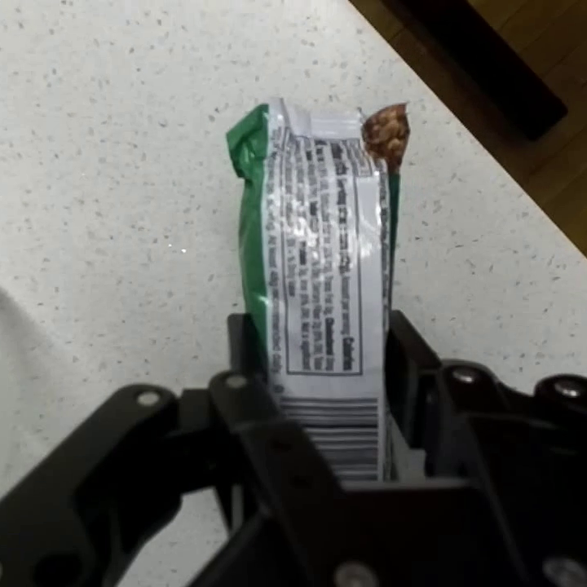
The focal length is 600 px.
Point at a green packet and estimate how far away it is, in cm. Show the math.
Position in the image: (317, 160)
Edge pixels: (243, 290), (390, 296)
Apparent span = √((390 - 243)² + (296 - 290)²) = 147 px
Physical span ≈ 3.8 cm
Distance = focal length × physical span / apparent span = 600 × 3.8 / 147 = 15.5 cm
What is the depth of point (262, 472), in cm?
9.0
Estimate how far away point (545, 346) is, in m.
0.28
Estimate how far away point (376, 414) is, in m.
0.16
